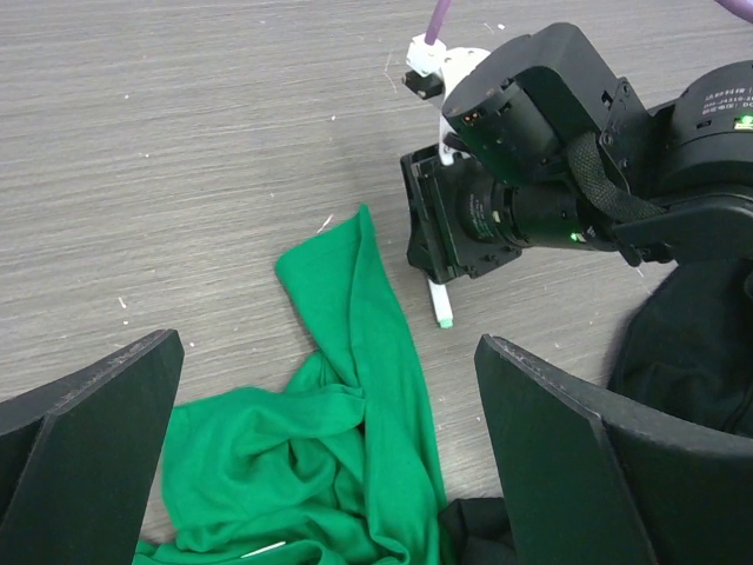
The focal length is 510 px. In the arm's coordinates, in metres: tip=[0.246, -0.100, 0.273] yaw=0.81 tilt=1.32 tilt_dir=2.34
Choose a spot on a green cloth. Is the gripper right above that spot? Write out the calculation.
Green cloth: at (301, 465)
Spot straight below the gripper: (281, 450)
Offset right in the picture ≈ 0.015 m
Offset up in the picture ≈ -0.009 m
Picture right, in the arm's axes = (cos(yaw), sin(yaw)) = (cos(0.81), sin(0.81)) = (0.689, 0.724)
Picture up, in the arm's axes = (-sin(yaw), cos(yaw)) = (-0.724, 0.689)
Move = offset right × picture right + offset up × picture up = 0.015 × (0.689, 0.724) + (-0.009) × (-0.724, 0.689) = (0.017, 0.005) m
Target = tip + move = (0.246, -0.100) + (0.017, 0.005) = (0.263, -0.095) m
Length of the move = √(0.017² + 0.005²) = 0.018 m
Lined up (within 0.02 m)? 0.018 < 0.02, so yes
